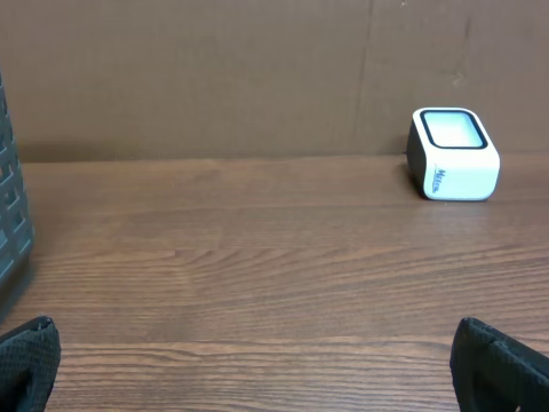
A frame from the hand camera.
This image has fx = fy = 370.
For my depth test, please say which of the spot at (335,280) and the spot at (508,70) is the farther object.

The spot at (508,70).

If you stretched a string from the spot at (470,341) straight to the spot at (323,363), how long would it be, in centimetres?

Around 22.1 cm.

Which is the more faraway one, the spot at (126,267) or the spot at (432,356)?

The spot at (126,267).

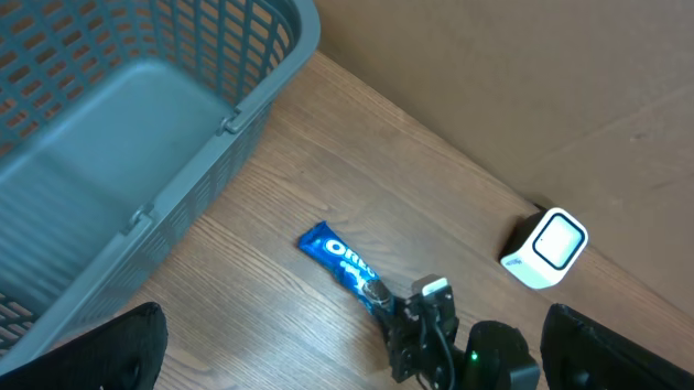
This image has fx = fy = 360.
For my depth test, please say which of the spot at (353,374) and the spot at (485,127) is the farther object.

The spot at (485,127).

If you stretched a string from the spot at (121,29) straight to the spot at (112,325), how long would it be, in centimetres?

Around 53.9 cm.

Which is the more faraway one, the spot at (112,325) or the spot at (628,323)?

The spot at (628,323).

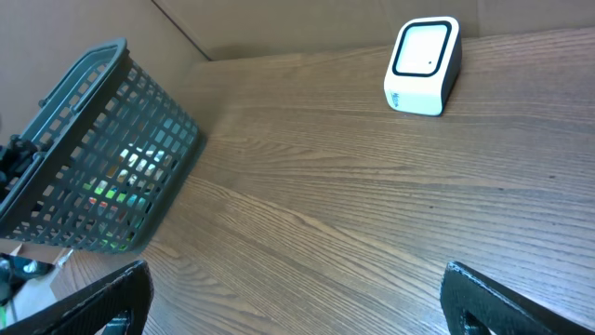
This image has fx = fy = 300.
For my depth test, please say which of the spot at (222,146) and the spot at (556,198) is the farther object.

The spot at (222,146).

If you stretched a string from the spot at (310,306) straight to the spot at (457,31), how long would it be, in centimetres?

Around 43.7 cm.

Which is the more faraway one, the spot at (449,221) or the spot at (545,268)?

The spot at (449,221).

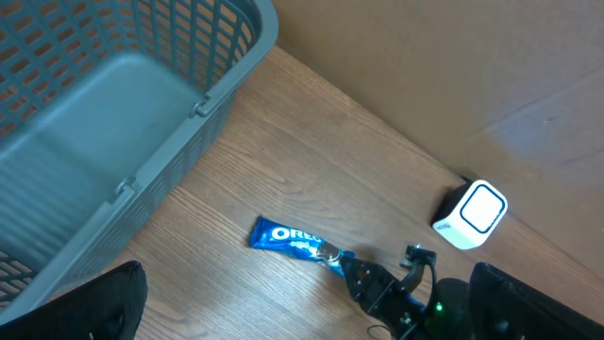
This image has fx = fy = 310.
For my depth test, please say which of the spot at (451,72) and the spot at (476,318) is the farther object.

The spot at (451,72).

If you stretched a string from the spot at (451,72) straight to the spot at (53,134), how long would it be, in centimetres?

Around 67.3 cm.

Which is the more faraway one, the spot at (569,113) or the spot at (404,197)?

The spot at (404,197).

